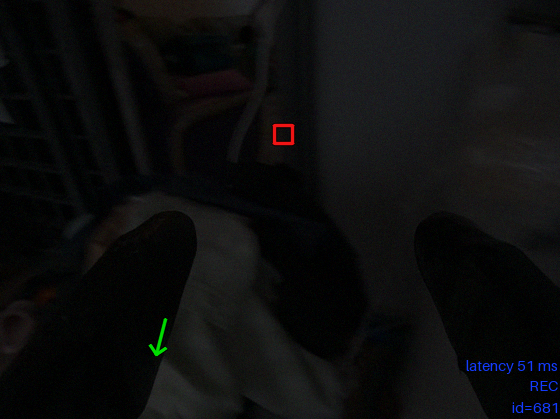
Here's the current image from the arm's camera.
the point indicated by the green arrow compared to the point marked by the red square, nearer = the point indicated by the green arrow
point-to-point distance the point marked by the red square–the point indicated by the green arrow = 82.8 centimeters
